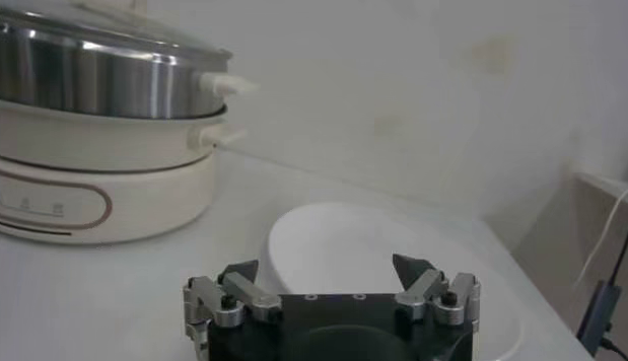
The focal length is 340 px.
camera-to-steamer at x=96, y=146 distance	0.312 m
camera-nearest of the surface at x=73, y=341 and the surface at x=525, y=137	The surface at x=73, y=341
the surface at x=186, y=282 or the surface at x=319, y=160 farther away	The surface at x=319, y=160
camera-to-surface at x=450, y=202 distance	0.738 m
depth order the surface at x=263, y=147 vs the surface at x=238, y=206 - farther	The surface at x=263, y=147
